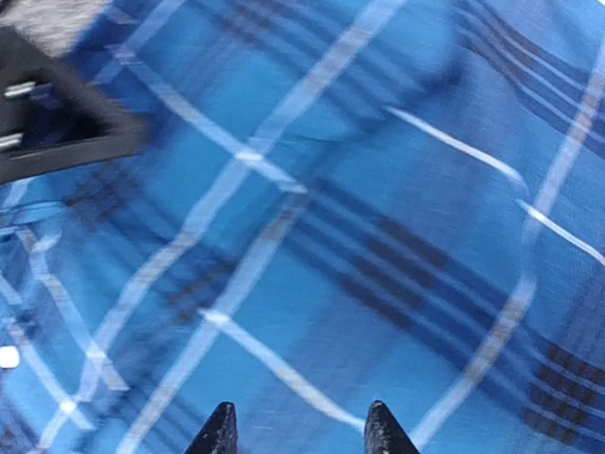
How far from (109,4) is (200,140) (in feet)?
0.389

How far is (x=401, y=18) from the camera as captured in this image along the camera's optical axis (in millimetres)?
178

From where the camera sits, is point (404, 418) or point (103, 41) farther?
point (103, 41)

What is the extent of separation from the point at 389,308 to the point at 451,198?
0.171 feet

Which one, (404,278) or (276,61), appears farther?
(276,61)

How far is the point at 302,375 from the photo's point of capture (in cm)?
16.7

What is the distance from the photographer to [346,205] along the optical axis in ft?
0.574

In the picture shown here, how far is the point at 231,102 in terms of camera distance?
7.40 inches

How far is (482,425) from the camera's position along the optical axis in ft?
0.480

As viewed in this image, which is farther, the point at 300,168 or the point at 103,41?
the point at 103,41

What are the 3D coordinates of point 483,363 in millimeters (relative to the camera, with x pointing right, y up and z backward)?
(74, -57, -152)

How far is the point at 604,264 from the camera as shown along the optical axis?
0.149 m

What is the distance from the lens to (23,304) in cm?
19.5

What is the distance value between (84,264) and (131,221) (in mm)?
35

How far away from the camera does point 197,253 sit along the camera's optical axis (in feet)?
0.595

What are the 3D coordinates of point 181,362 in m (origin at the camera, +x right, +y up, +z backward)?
(-0.055, -0.062, -0.176)

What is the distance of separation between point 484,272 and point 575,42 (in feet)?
0.434
